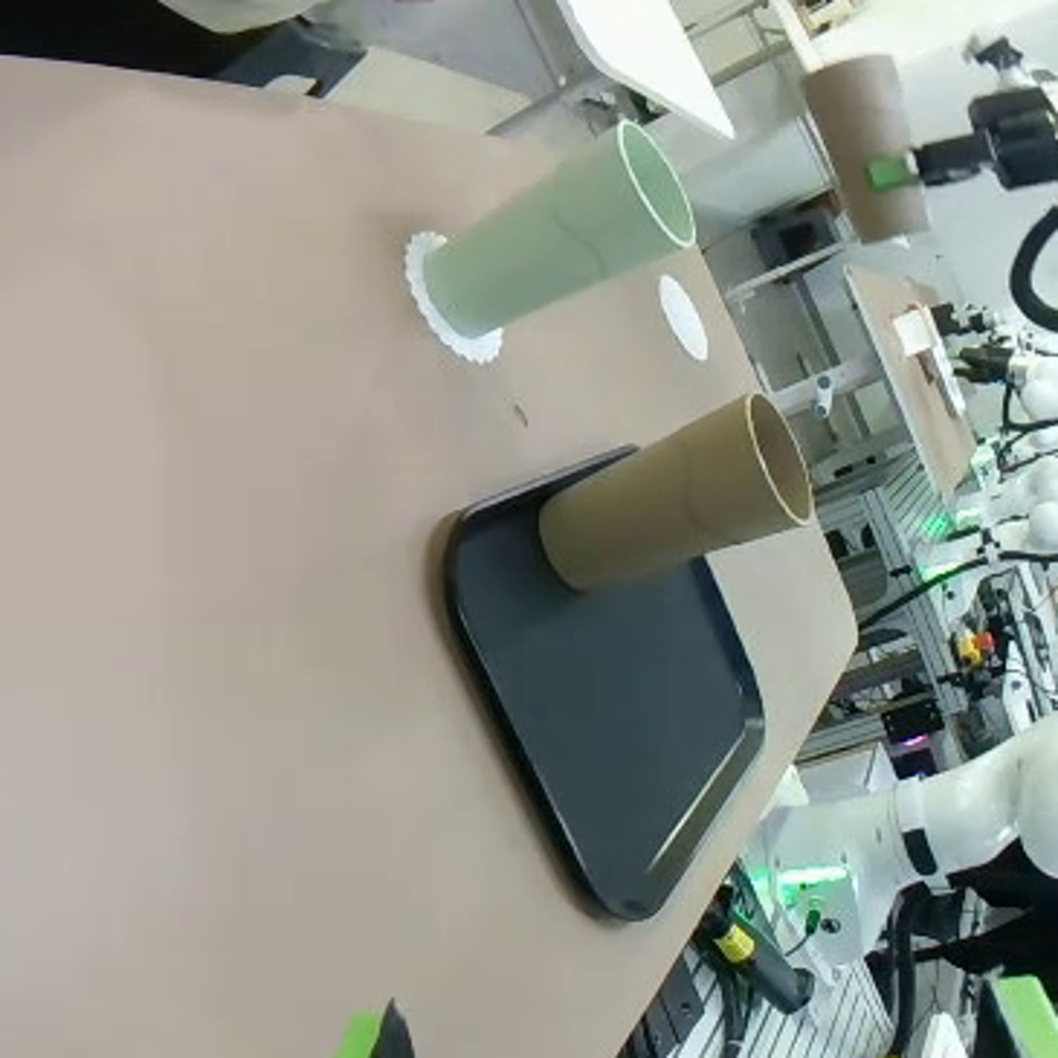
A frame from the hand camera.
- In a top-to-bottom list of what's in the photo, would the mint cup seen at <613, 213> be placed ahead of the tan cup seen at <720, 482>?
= yes
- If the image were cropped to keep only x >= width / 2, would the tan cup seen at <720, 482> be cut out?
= no
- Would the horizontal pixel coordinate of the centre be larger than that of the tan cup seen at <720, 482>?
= no
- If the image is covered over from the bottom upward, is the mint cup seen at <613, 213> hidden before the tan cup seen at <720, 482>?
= no
